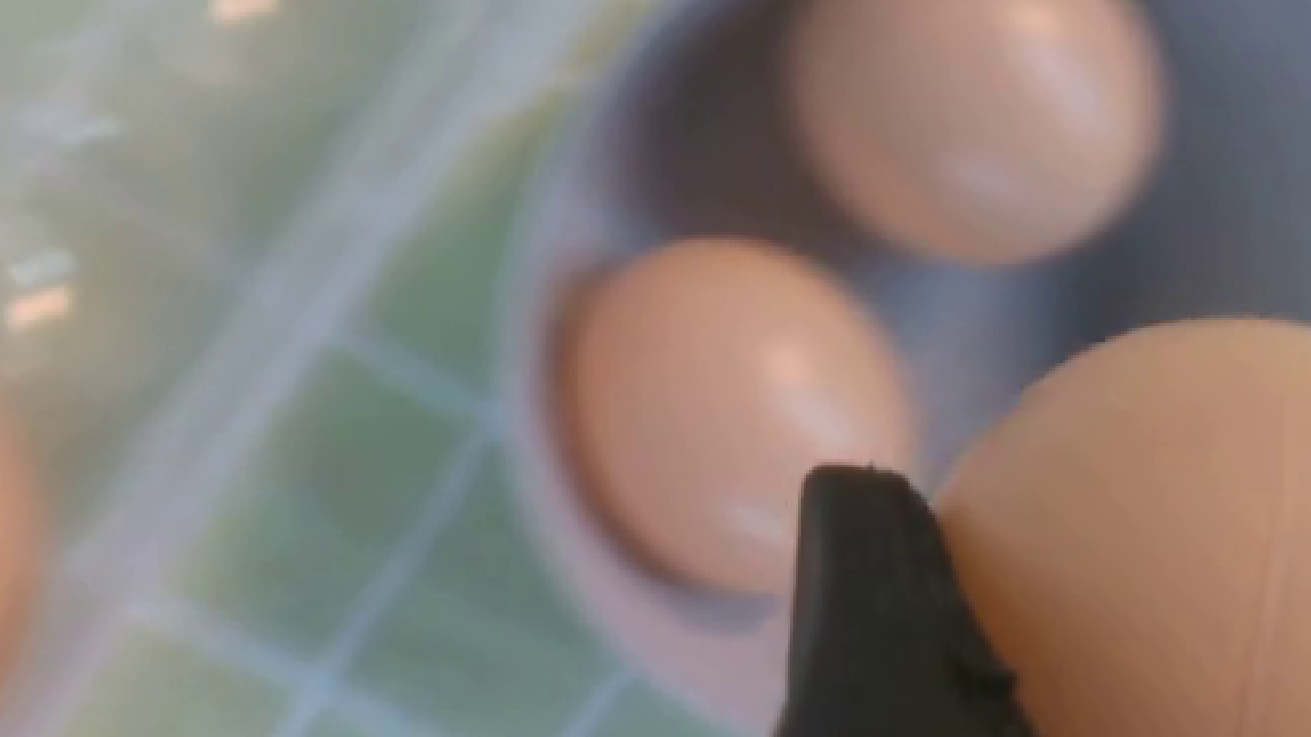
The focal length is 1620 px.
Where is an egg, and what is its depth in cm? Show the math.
Pixel: (975, 68)
Endpoints: (789, 67), (1163, 104)
Apparent size = √((1163 − 789)² + (104 − 67)²) = 376 px
True size ≈ 5.0 cm
Distance = focal length × true size ÷ apparent size = 1620 × 5.0 ÷ 376 = 21.5 cm
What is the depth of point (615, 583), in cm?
21.3
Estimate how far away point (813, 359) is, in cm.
21.1
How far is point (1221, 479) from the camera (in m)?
0.107
